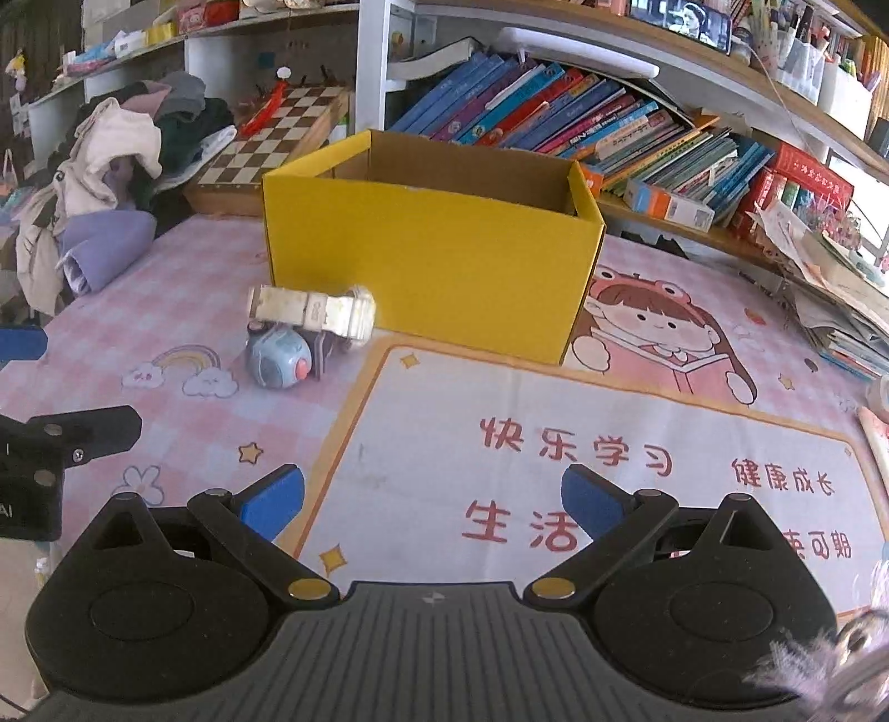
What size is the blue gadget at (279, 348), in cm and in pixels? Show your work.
Physical size ≈ 4.1 cm
Edge pixels: (279, 325), (279, 389)
Apparent size = 389 − 325 = 64 px
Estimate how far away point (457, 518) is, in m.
0.209
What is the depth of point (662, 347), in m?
0.340
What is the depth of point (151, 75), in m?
0.737
